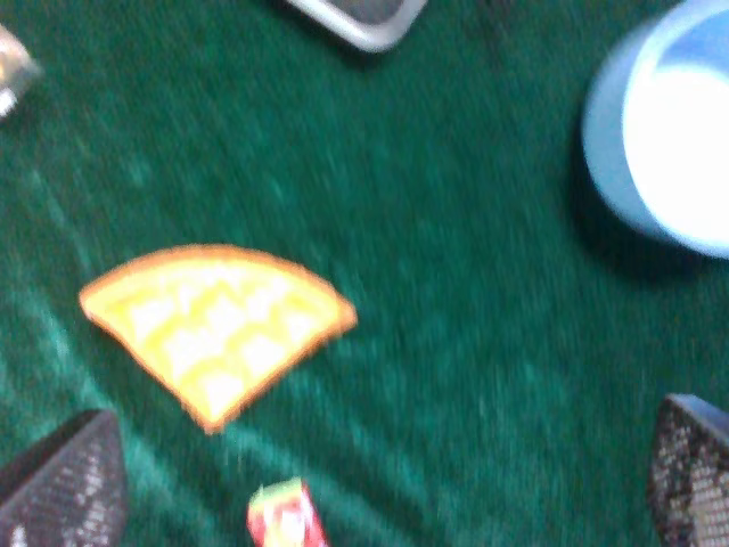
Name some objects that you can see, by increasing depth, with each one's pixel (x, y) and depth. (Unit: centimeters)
- clear plastic wrapped item: [18, 70]; 28.9 cm
- waffle slice: [216, 326]; 30.1 cm
- red and white object: [283, 514]; 32.8 cm
- blue cup: [655, 127]; 33.7 cm

